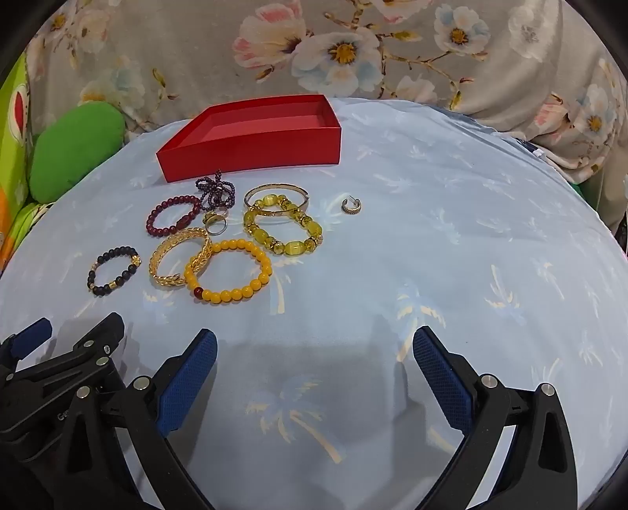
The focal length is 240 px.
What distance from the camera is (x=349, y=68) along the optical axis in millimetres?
450

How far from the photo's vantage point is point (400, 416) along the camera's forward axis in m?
0.102

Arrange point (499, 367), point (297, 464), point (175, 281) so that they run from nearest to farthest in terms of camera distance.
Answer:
point (297, 464), point (499, 367), point (175, 281)

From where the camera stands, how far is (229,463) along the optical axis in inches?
3.35

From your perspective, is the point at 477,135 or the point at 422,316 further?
the point at 477,135

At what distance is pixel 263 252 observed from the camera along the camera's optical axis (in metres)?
0.174

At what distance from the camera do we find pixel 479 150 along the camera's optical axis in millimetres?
369

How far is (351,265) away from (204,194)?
0.166 meters

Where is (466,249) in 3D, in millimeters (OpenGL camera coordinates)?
(129, 12, -180)

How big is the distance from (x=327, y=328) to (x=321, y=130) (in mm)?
219

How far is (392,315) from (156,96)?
749 millimetres

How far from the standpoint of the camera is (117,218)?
8.80 inches

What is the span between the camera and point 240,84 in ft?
1.539

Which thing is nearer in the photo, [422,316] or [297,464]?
[297,464]

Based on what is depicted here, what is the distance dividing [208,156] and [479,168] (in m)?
0.402

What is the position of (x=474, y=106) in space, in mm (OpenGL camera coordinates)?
(431, 427, -449)

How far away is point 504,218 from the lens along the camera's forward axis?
21.7 cm

